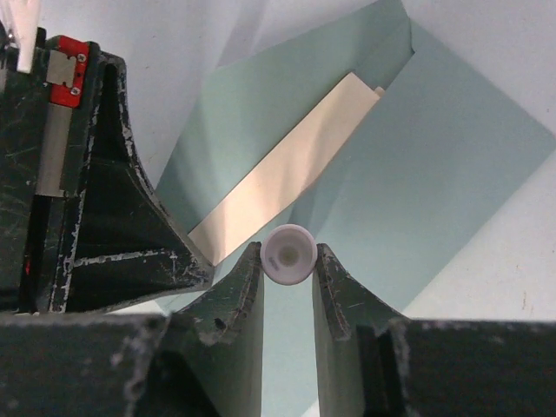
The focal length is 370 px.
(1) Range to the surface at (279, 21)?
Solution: 218 millimeters
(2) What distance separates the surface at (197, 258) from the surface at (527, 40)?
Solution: 215 millimeters
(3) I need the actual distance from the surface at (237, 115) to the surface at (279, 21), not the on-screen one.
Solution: 62 millimeters
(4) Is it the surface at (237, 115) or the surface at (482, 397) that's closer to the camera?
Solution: the surface at (482, 397)
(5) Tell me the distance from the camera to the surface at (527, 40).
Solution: 201 millimeters
